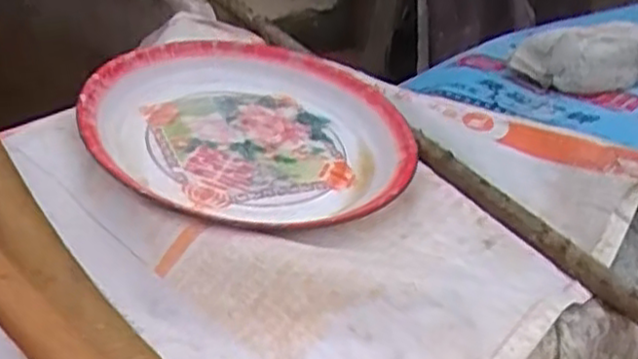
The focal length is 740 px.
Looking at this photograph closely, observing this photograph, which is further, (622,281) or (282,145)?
(282,145)

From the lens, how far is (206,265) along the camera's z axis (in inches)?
26.59

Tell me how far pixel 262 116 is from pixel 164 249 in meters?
0.282

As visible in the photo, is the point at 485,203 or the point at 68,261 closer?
the point at 68,261

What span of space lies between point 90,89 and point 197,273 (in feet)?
0.950

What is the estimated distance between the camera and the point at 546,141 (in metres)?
0.872

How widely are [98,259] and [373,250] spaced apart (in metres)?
0.256

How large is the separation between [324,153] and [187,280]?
0.265 metres

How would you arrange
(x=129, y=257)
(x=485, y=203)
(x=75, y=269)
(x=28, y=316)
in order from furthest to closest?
(x=485, y=203), (x=129, y=257), (x=75, y=269), (x=28, y=316)

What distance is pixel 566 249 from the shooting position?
74.4 centimetres

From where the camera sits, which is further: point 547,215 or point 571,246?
point 547,215

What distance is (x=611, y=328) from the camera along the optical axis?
70.6 centimetres

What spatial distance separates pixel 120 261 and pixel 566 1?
1.261m

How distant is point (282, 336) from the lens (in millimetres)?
651

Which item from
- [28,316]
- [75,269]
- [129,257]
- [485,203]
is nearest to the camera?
[28,316]

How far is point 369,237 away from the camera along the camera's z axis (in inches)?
28.67

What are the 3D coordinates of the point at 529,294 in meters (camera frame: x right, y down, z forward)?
(0.184, 0.101, 0.663)

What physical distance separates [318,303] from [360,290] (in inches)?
1.58

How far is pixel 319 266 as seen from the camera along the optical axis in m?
0.678

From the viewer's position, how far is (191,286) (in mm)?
672

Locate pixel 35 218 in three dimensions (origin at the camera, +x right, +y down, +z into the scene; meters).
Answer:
(-0.252, 0.035, 0.649)

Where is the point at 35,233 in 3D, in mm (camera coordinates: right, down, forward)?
(-245, 46, 632)

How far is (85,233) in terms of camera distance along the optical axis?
0.693 m
